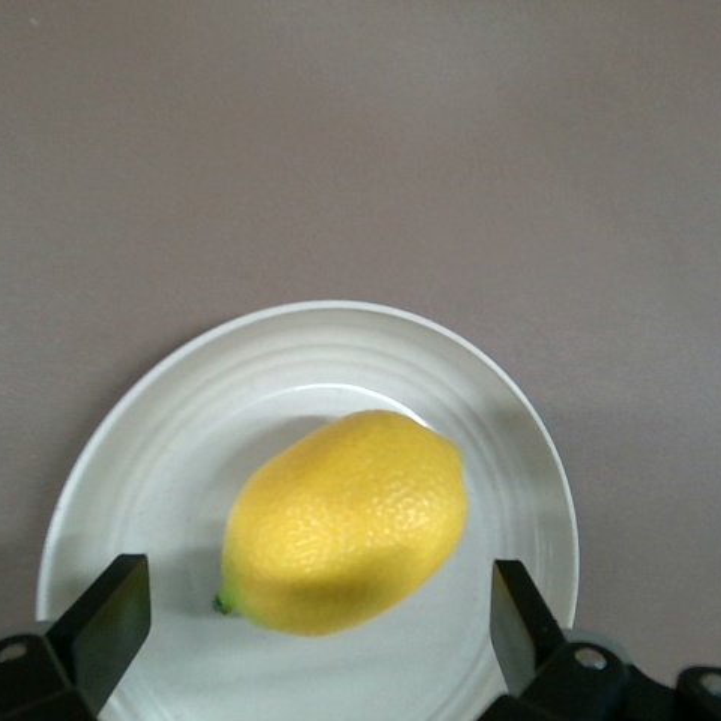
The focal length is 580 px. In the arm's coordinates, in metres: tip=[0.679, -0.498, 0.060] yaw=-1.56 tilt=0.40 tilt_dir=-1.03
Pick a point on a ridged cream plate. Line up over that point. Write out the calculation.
Ridged cream plate: at (158, 476)
Where the gripper would land: (319, 585)
Offset right in the image ≈ -0.044 m
Offset up in the image ≈ 0.029 m
Image right, in the arm's axes = (cos(yaw), sin(yaw)) = (cos(-1.56), sin(-1.56)) = (0.011, -1.000)
Image up, in the arm's axes = (-sin(yaw), cos(yaw)) = (1.000, 0.011)
Move = offset right × image right + offset up × image up = -0.044 × (0.011, -1.000) + 0.029 × (1.000, 0.011) = (0.029, 0.044) m
Target = tip + move = (0.679, -0.498) + (0.029, 0.044) = (0.708, -0.454) m
Length of the move = √(0.029² + 0.044²) = 0.053 m
Lined up already (within 0.02 m)? 0.053 ≥ 0.02, so no
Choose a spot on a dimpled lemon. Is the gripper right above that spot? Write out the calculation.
Dimpled lemon: at (355, 514)
Where the gripper would land: (319, 585)
Offset right in the image ≈ 0.009 m
Offset up in the image ≈ 0.020 m
Image right, in the arm's axes = (cos(yaw), sin(yaw)) = (cos(-1.56), sin(-1.56)) = (0.011, -1.000)
Image up, in the arm's axes = (-sin(yaw), cos(yaw)) = (1.000, 0.011)
Move = offset right × image right + offset up × image up = 0.009 × (0.011, -1.000) + 0.020 × (1.000, 0.011) = (0.020, -0.009) m
Target = tip + move = (0.679, -0.498) + (0.020, -0.009) = (0.699, -0.507) m
Length of the move = √(0.020² + (-0.009)²) = 0.022 m
Lined up (within 0.02 m)? 0.022 ≥ 0.02, so no
